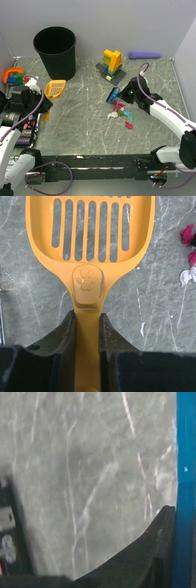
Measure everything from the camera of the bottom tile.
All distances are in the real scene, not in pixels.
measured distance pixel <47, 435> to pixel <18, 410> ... 0.07 meters
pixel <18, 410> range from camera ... 0.52 meters
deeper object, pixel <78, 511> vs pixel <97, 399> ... pixel <78, 511>
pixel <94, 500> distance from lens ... 0.44 meters
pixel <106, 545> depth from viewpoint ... 0.44 meters
